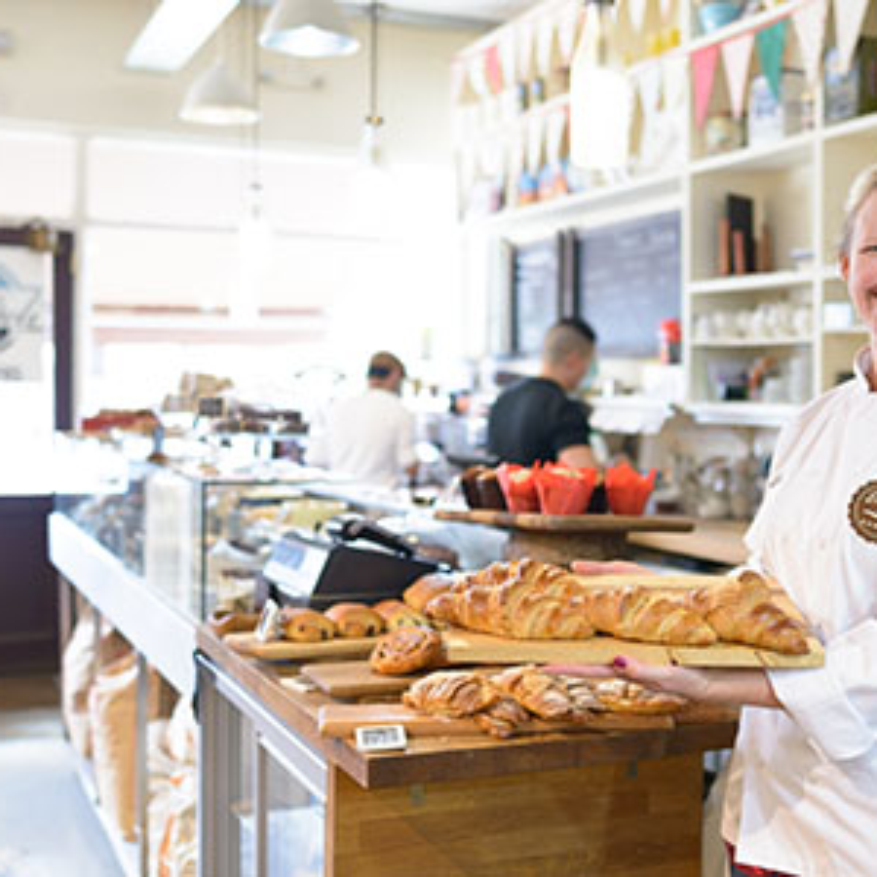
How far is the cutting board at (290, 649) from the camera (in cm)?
232.6
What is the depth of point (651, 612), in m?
1.789
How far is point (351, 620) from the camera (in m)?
2.391
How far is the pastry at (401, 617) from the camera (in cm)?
239.3
